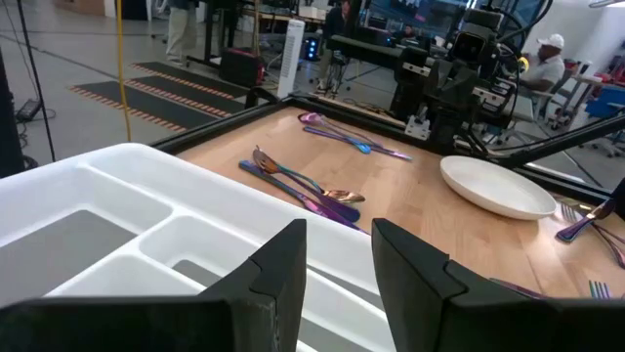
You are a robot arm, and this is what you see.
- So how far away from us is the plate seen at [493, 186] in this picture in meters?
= 0.58
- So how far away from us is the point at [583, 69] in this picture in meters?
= 4.69
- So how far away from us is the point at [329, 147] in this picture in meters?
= 0.60
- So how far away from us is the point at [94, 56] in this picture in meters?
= 3.77
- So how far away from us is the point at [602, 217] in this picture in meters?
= 0.55
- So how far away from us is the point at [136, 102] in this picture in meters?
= 2.83
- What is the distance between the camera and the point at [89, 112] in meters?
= 2.44
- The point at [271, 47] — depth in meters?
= 4.93
